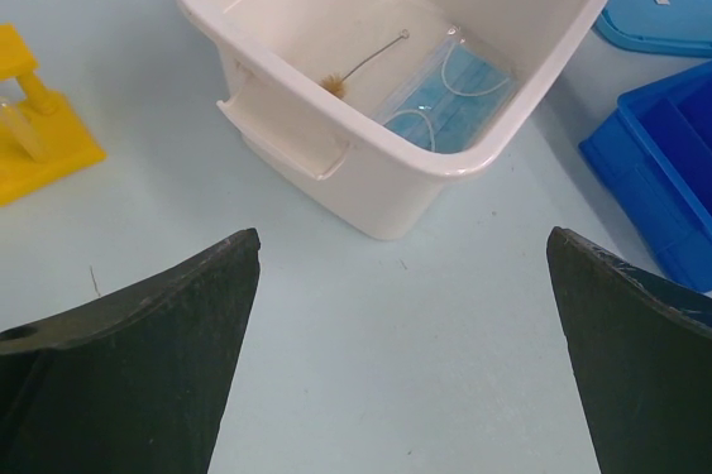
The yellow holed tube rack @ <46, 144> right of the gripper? no
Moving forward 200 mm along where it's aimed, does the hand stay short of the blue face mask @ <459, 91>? yes
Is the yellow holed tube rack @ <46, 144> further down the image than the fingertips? no
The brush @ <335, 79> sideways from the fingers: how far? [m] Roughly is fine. left by 0.07 m
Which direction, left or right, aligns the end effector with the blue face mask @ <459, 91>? right
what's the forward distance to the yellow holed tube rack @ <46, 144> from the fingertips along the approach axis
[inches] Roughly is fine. 7 in
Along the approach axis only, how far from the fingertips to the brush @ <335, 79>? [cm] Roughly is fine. 31 cm
